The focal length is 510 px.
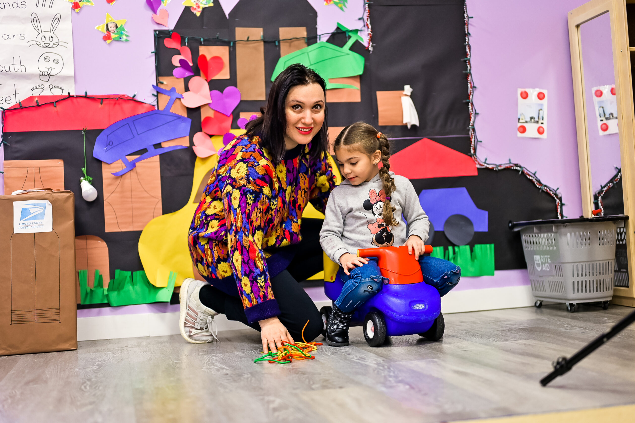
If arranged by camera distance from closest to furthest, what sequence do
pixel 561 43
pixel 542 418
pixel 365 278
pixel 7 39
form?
1. pixel 542 418
2. pixel 365 278
3. pixel 7 39
4. pixel 561 43

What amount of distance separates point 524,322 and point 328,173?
98cm

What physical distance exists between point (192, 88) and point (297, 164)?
29.1 inches

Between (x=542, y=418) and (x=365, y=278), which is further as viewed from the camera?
(x=365, y=278)

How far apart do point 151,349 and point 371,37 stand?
5.62 feet

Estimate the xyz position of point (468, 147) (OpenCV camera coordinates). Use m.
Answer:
(0.76, -0.32, 2.55)

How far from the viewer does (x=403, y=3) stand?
2508 millimetres

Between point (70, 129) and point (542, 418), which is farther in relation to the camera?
point (70, 129)

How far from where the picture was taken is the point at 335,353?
161cm

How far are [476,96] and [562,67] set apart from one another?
20.1 inches

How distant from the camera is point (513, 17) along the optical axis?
103 inches

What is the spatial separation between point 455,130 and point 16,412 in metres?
2.14

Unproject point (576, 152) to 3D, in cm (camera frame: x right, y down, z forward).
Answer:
(135, -31, 266)

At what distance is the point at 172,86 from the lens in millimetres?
2311

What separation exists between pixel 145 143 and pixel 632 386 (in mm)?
1992

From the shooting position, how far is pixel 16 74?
2216 millimetres

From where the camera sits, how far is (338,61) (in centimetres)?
243

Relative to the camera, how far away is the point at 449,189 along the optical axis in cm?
252

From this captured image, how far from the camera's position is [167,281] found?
2.25 m

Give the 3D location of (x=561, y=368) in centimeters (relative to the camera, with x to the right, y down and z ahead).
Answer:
(49, 32, 103)

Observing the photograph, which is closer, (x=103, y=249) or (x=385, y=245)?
(x=385, y=245)

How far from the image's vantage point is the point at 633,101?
93.5 inches

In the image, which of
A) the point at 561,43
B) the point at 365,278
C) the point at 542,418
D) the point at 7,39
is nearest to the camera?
the point at 542,418
